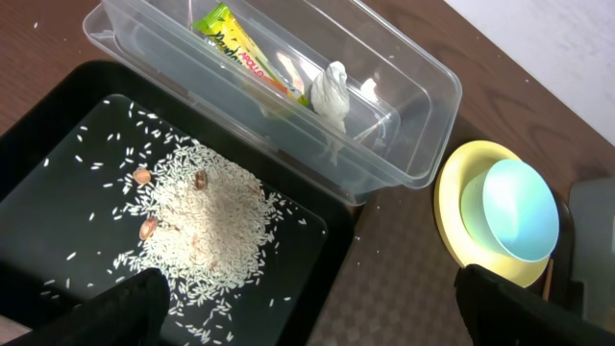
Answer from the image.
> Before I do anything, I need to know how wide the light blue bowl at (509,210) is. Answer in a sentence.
The span of the light blue bowl at (509,210) from edge to edge is 114 mm.
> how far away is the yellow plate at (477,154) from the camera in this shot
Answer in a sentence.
From where the picture was taken, the yellow plate at (477,154) is about 426 mm away.
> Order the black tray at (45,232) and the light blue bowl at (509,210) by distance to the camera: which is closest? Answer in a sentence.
In the depth comparison of the black tray at (45,232) and the light blue bowl at (509,210), the closer one is the black tray.
